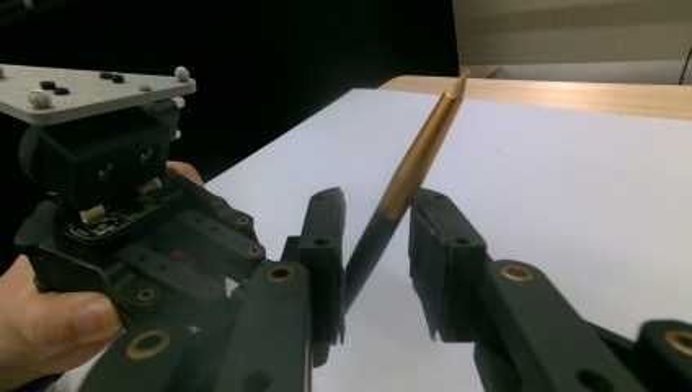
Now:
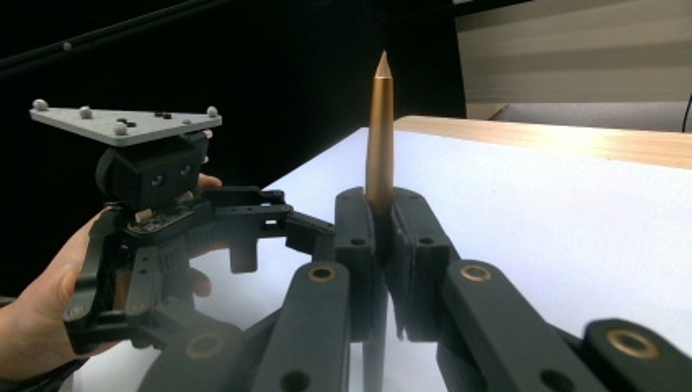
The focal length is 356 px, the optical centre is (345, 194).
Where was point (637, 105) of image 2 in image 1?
[632, 65]
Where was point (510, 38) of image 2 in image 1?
out of view
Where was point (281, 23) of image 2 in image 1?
out of view
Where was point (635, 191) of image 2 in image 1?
[649, 148]
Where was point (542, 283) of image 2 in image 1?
[553, 246]
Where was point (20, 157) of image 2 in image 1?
out of view
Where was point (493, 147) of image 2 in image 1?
[495, 106]
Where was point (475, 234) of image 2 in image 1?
[479, 196]
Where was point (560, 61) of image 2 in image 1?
[557, 18]
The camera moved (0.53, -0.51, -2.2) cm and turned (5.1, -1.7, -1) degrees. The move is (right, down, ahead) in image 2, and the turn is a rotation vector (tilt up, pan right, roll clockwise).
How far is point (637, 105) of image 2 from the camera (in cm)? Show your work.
Same point in image 1: (632, 65)
Lens distortion: small
Corrected for the turn = (632, 65) rotated by (-5.1, 1.7, 1) degrees = (644, 102)
Parallax in x = 644 - 637 = 7 px, too small to triangulate
Depth ≈ 129.0 cm
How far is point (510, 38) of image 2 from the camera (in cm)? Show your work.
Same point in image 1: out of view, so can't triangulate
Depth ≈ 144.4 cm
